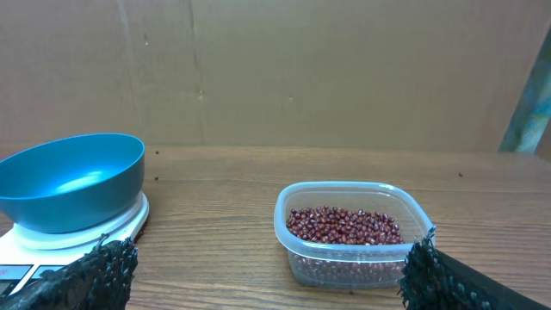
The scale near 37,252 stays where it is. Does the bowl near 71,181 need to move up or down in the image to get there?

down

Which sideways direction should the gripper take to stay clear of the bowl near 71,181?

right

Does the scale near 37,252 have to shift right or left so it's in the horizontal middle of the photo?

right

